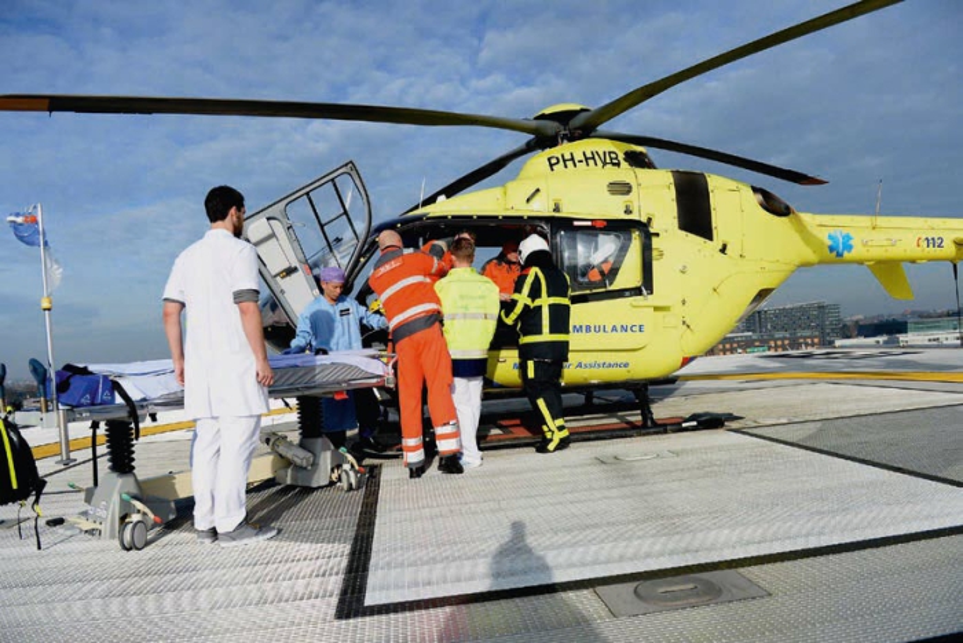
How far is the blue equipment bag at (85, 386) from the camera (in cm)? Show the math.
Edge pixels: (55, 385), (113, 385)
Real span ≈ 28.7 cm
Apparent span = 113 - 55 = 58 px
Focal length ≈ 570 px
Depth = focal length · real span / apparent span = 570 · 28.7 / 58 = 282.1 cm
